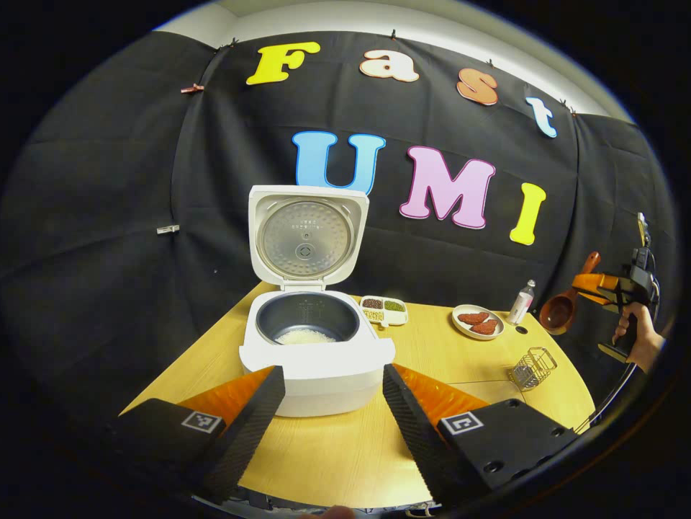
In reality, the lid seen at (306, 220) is 23.4cm wide.
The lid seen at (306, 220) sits 44.9cm from the camera.
